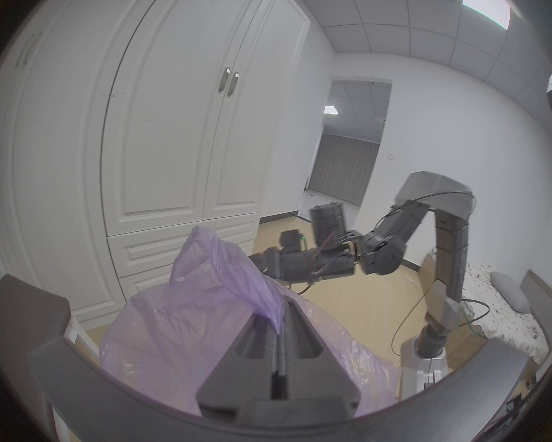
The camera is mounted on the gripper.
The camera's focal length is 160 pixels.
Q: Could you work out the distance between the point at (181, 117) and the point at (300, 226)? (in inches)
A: ~79.6 in
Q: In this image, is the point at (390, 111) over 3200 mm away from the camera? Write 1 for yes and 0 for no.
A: 0
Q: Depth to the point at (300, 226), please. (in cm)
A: The camera is 227.8 cm from the point at (300, 226).
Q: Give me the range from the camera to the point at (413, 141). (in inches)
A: Somewhere near 55.0 in.
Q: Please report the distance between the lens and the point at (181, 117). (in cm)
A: 42.7 cm from the camera.
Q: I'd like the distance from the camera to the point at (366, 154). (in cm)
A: About 477.0 cm.
